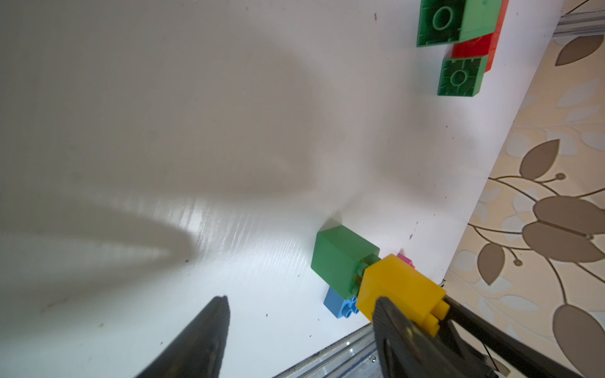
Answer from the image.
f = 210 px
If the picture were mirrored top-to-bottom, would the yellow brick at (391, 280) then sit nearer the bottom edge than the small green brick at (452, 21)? no
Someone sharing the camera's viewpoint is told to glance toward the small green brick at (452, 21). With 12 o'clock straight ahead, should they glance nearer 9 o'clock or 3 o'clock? 3 o'clock
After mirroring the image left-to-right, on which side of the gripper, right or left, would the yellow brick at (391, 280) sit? left
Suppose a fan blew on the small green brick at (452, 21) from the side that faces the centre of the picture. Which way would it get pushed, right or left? right
